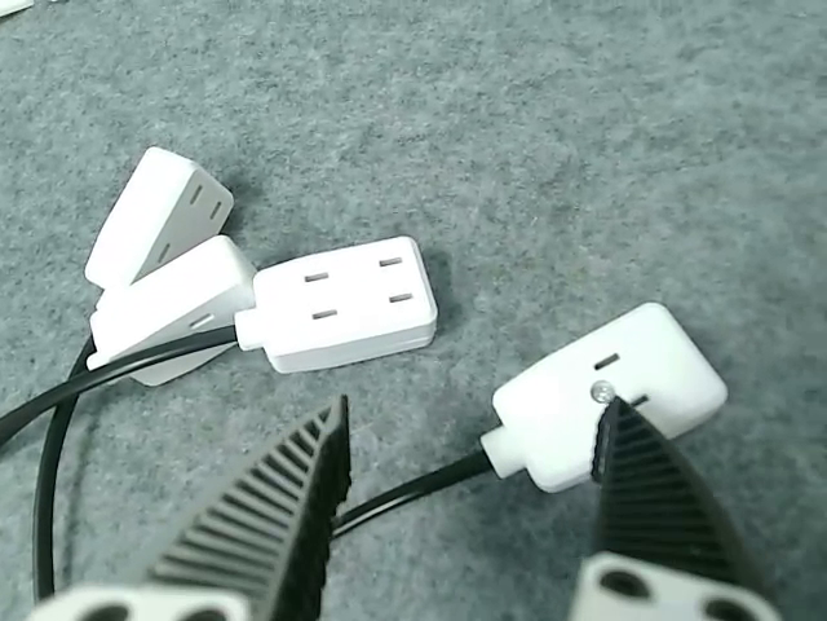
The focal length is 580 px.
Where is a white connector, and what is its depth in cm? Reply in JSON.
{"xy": [171, 207], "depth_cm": 19.1}
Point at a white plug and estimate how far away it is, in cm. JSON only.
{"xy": [641, 359], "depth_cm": 14.5}
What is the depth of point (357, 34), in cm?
25.0
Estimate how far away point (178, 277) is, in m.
0.18
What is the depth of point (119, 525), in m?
0.18
